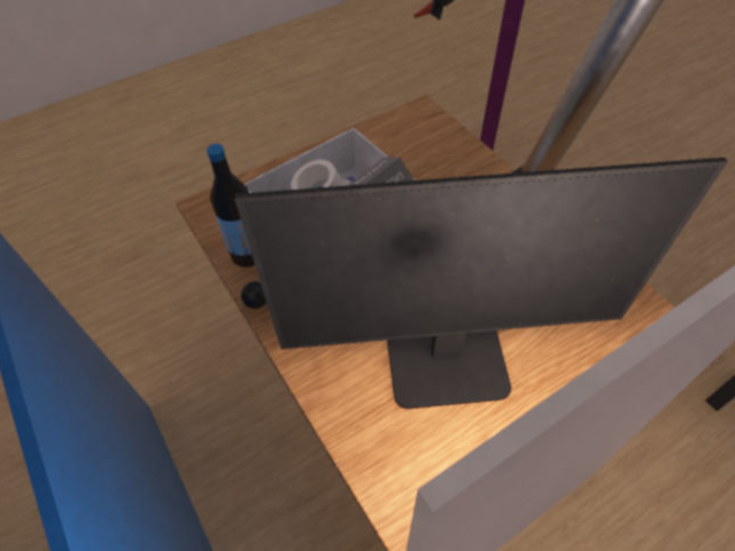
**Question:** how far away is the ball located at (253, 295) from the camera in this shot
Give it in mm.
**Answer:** 1102

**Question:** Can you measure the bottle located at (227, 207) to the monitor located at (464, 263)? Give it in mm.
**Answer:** 496

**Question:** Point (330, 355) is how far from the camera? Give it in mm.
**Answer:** 1077

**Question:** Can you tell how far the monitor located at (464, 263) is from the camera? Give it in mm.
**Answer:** 795

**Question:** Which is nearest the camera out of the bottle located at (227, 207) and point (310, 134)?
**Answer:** bottle located at (227, 207)

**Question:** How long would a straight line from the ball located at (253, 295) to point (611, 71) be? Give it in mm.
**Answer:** 755

